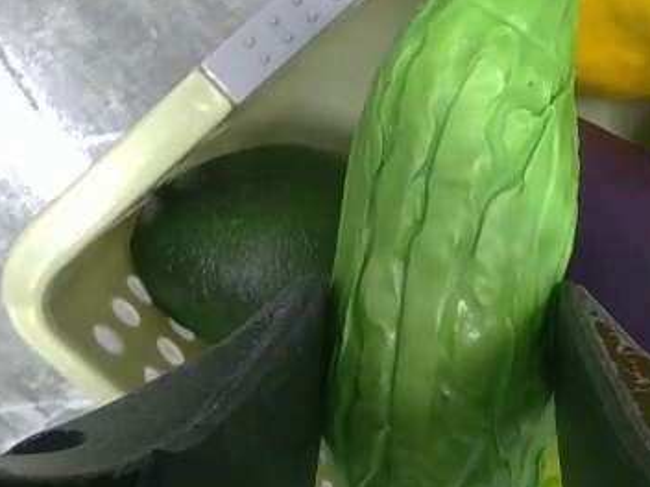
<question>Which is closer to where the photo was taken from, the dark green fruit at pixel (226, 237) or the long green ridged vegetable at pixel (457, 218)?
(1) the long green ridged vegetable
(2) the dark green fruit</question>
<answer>1</answer>
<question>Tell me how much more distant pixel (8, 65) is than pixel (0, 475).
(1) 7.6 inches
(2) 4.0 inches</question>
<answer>1</answer>
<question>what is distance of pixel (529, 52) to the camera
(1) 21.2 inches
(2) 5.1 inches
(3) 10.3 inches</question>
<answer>2</answer>
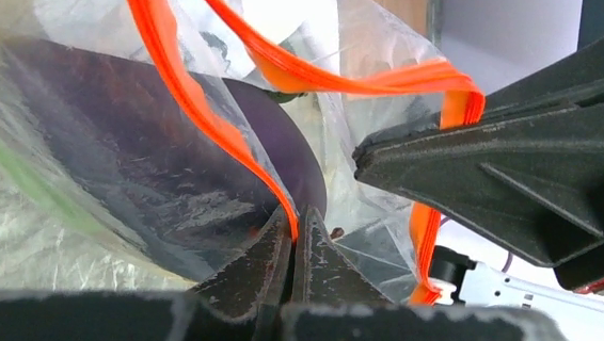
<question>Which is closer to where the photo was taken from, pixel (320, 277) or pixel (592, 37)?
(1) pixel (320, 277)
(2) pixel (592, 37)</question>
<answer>1</answer>
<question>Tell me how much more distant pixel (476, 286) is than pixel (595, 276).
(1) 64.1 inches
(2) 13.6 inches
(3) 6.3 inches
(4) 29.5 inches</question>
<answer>2</answer>
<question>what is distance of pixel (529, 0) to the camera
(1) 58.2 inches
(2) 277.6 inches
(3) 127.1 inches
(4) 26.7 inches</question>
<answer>4</answer>
